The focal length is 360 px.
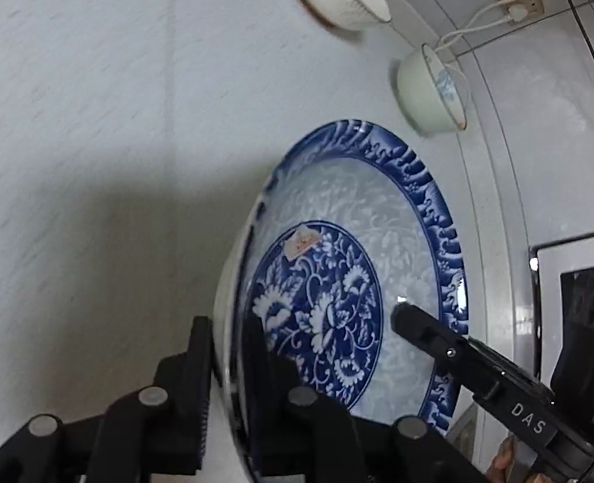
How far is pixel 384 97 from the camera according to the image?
14.83 inches

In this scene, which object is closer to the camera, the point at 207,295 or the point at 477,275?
the point at 207,295

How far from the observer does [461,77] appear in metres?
0.59

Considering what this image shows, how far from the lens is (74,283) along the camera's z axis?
12.5cm

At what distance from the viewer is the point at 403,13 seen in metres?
0.46

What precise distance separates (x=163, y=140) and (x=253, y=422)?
142mm

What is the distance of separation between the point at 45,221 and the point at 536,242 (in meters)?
0.64

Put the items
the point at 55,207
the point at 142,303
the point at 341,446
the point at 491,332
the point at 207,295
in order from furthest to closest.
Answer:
the point at 491,332
the point at 207,295
the point at 142,303
the point at 55,207
the point at 341,446

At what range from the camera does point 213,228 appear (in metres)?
0.18

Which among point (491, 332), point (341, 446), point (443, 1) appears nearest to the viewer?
point (341, 446)

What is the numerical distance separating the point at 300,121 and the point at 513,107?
1.644 ft

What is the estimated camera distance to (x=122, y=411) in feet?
0.22

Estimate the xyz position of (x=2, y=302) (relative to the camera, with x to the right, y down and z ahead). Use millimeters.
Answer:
(-110, 25, 101)

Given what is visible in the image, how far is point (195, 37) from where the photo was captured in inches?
7.65

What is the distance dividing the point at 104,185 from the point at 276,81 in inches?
6.01

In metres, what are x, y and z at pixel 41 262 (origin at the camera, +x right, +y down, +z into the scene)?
(-0.100, 0.009, 0.116)

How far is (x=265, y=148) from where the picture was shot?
0.720 feet

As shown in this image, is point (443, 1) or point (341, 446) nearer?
point (341, 446)

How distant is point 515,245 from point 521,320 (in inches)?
4.92

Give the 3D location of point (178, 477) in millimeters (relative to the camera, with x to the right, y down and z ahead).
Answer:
(-52, 116, 142)

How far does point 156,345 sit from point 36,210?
80 millimetres

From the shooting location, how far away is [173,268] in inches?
6.33
